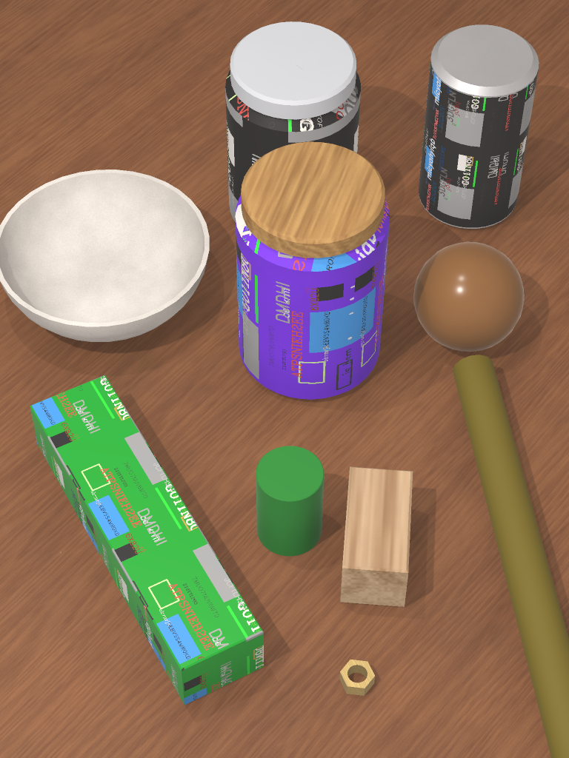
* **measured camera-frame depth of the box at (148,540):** 87.8 cm.
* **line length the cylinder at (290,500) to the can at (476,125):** 27.9 cm.
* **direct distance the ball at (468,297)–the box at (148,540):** 24.1 cm.
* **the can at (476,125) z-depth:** 100.2 cm.
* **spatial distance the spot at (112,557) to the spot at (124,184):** 27.7 cm.
